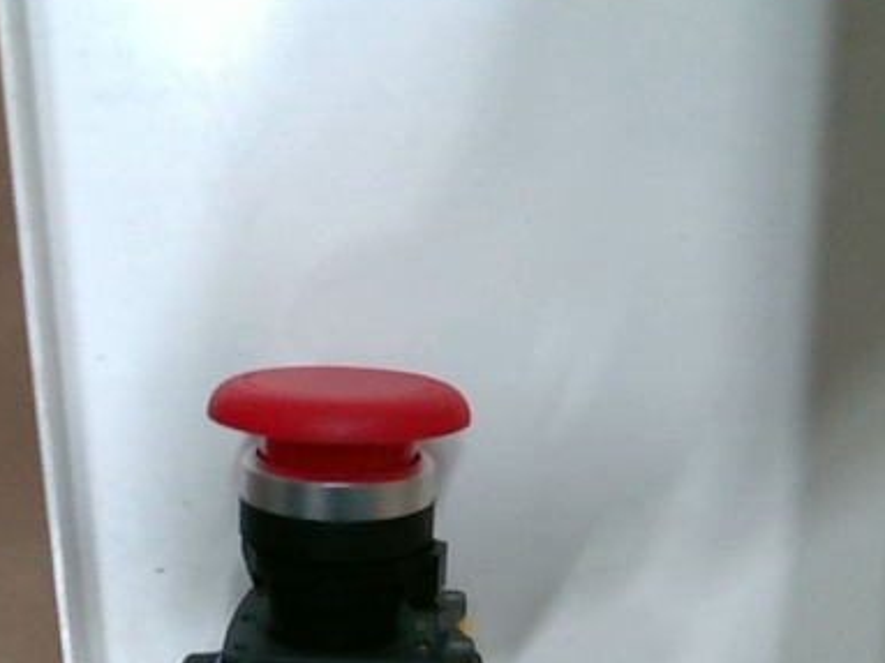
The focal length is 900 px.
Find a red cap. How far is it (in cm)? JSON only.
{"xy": [331, 423], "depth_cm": 14.2}
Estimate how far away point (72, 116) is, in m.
0.215
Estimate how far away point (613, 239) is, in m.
0.215
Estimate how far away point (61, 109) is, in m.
0.215
